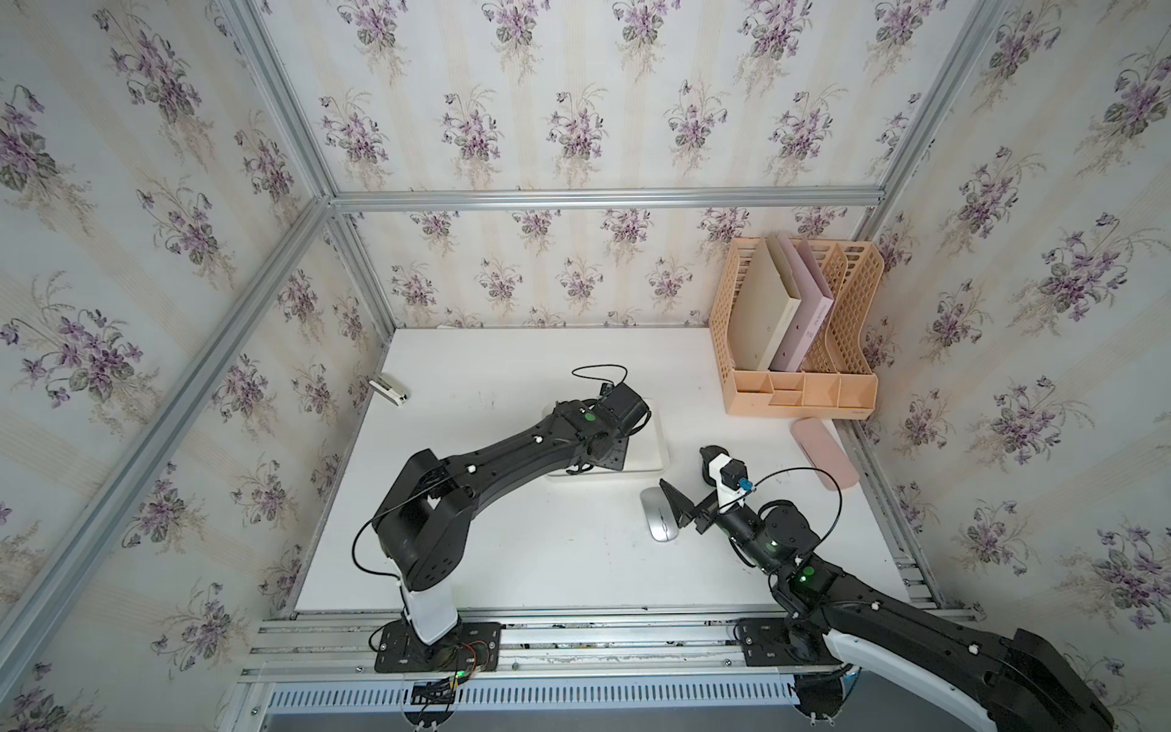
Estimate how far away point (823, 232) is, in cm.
106.3
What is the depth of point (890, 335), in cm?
99.7
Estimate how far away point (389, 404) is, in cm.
106.1
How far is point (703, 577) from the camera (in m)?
0.82
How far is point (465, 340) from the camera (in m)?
1.24
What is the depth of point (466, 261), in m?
1.12
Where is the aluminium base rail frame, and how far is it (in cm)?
(669, 670), 72.6 cm
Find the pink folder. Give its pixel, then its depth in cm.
(814, 307), 88.2 cm
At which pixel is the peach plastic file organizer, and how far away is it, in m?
(836, 377), 1.015 m
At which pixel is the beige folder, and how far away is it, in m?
(763, 305), 1.018 m
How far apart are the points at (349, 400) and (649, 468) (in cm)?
73.2
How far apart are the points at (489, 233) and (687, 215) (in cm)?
46.9
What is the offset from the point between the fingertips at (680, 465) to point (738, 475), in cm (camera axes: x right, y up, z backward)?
5.4, 1.5, 13.2
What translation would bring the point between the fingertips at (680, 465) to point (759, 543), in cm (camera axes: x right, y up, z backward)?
8.4, -8.2, 13.2
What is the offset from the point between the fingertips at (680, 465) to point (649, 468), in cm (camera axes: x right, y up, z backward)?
-2.7, -4.6, -18.9
